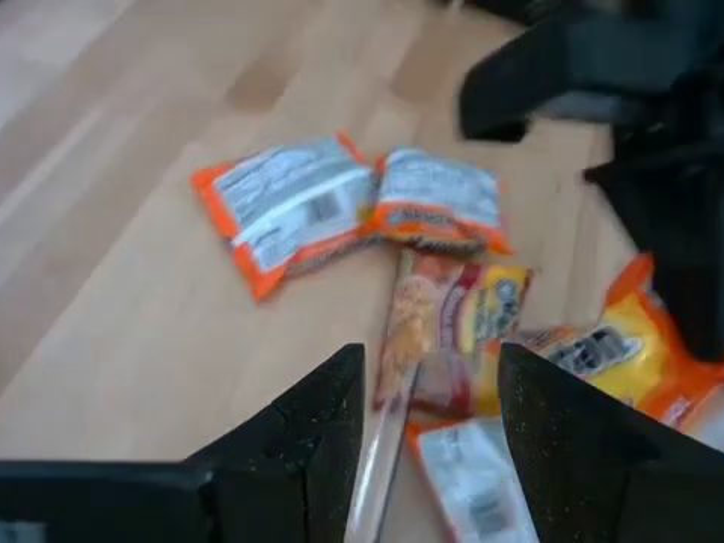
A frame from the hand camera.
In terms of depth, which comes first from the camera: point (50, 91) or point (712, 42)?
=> Point (712, 42)
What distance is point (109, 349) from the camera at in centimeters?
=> 36.3 cm
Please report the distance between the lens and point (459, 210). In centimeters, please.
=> 42.0 cm
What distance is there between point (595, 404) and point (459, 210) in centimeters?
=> 35.8 cm
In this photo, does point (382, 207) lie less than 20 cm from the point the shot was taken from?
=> No
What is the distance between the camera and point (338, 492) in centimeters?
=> 7.7 cm
